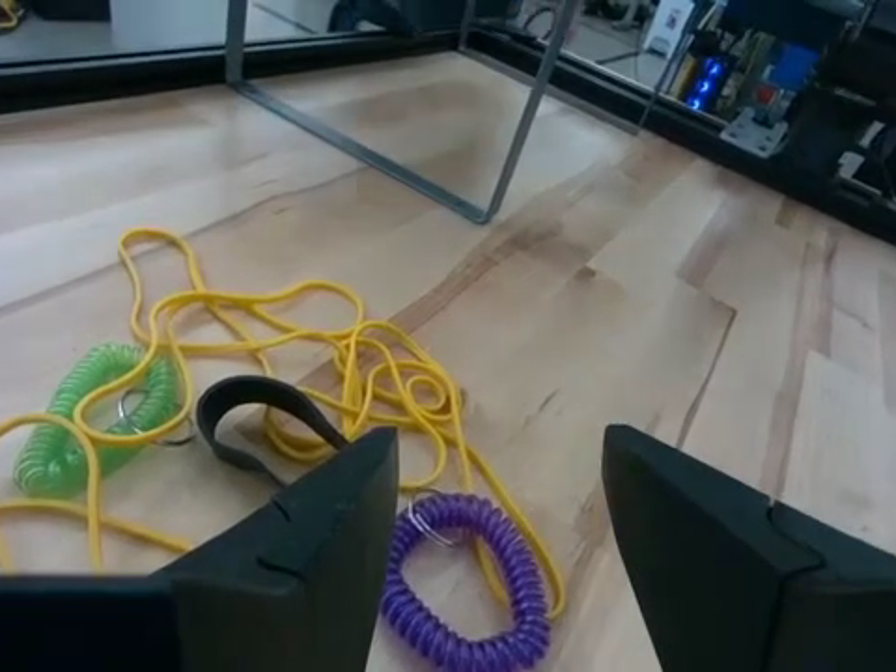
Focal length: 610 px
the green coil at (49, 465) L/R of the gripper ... Left.
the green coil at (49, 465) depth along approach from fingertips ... 43 millimeters.
